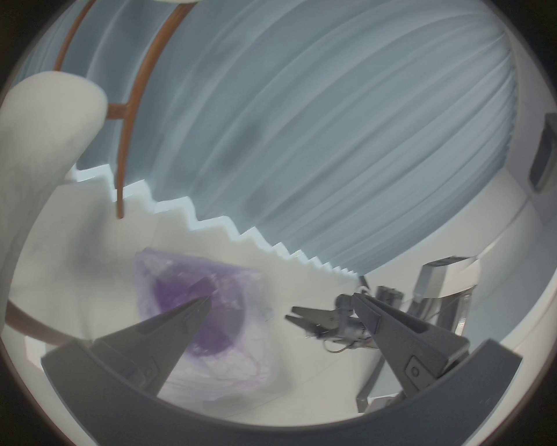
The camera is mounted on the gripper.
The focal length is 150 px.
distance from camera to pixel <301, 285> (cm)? ~92.9 centimeters
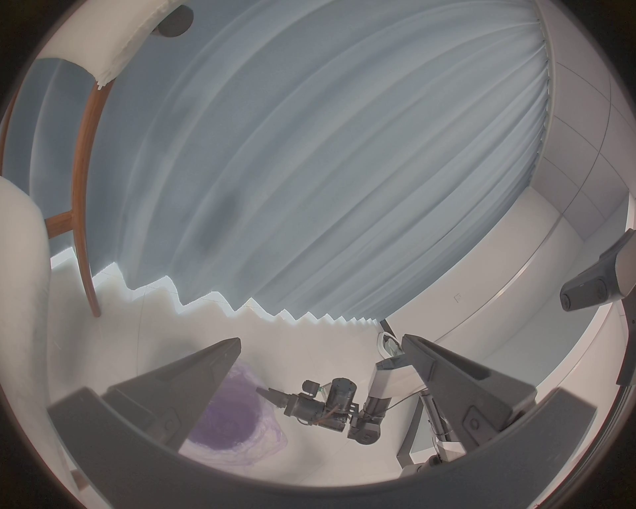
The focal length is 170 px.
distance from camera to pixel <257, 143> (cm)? ~34.5 centimeters
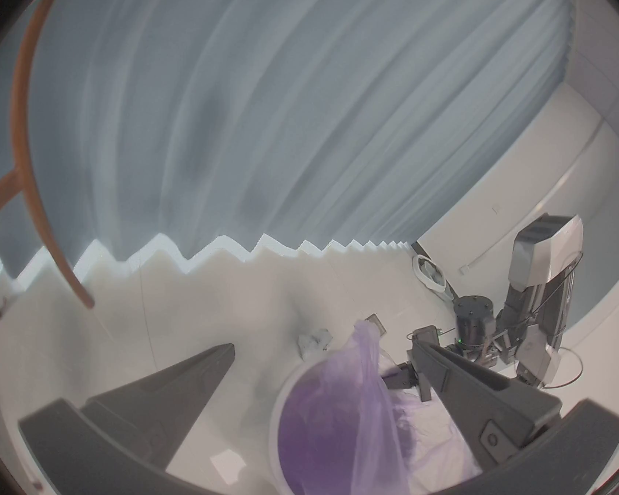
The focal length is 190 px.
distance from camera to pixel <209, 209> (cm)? ~45.6 centimeters
